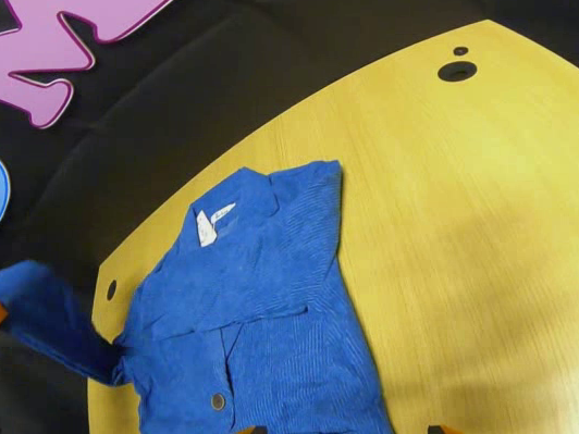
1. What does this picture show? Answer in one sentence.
A blue garment with a collar and a button lies on a yellow tabletop, with a dark area beyond it.
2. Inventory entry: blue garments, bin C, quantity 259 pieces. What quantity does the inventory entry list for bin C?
The entry lists 259 pieces.
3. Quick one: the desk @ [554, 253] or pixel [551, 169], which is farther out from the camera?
pixel [551, 169]
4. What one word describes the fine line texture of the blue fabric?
Ribbed
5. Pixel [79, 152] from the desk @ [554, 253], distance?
68.8 centimetres
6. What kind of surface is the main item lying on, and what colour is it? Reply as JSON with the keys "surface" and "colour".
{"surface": "table", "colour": "yellow"}
